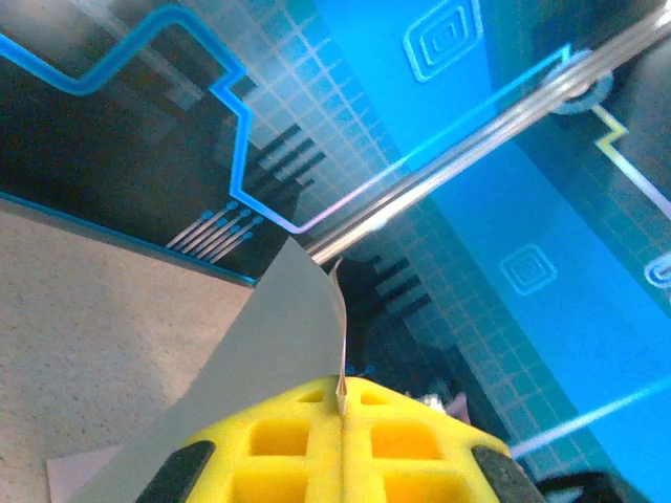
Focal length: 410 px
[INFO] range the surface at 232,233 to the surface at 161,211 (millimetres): 147
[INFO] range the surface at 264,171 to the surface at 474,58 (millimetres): 374
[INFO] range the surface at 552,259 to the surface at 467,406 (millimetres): 296
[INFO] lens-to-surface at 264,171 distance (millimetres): 647
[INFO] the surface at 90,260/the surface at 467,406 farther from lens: surface at 467,406
